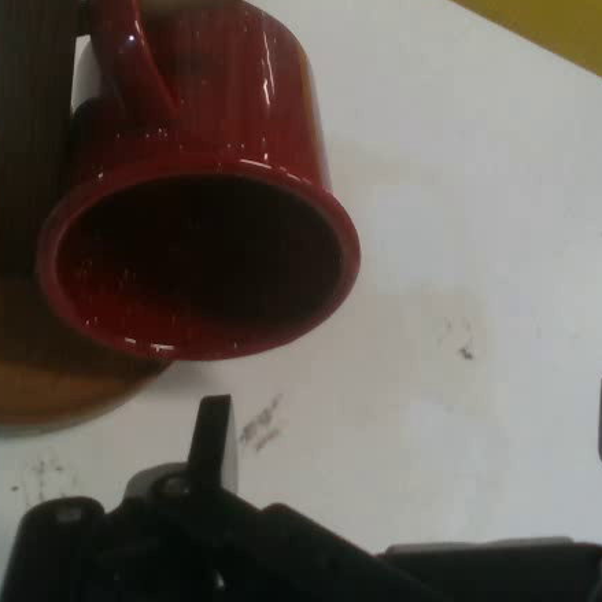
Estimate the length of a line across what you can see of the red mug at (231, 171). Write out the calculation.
True span ≈ 7.9 cm
Opposite edges: (73, 141), (329, 190)
Apparent span = sqrt((329 - 73)^2 + (190 - 141)^2) = 261 px
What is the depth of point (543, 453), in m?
0.351
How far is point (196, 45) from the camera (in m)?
0.251
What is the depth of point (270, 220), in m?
0.303
